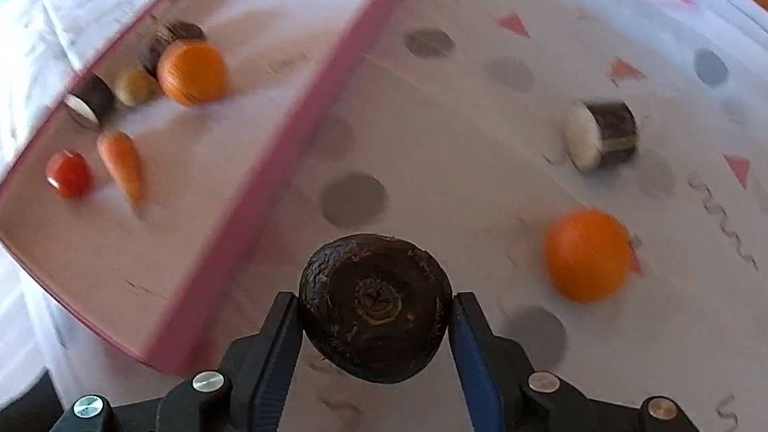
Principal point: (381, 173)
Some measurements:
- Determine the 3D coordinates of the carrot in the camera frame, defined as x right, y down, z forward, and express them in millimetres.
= (-138, -15, 198)
